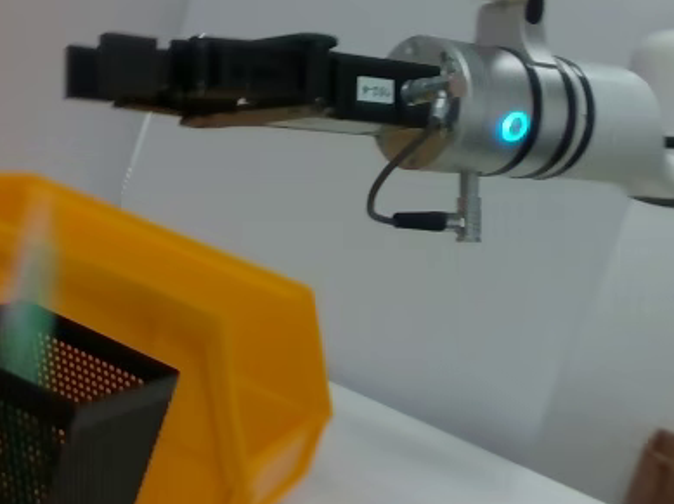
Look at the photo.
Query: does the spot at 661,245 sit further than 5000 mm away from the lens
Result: No
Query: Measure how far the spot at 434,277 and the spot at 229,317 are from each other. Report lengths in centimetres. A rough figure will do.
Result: Looks like 33 cm.
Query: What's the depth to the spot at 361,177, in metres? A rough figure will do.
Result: That's 0.86 m.
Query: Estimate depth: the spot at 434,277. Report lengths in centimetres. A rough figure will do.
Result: 86 cm, roughly.
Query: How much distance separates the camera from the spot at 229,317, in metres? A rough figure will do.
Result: Somewhere near 0.56 m.
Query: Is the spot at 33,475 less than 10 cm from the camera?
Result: No
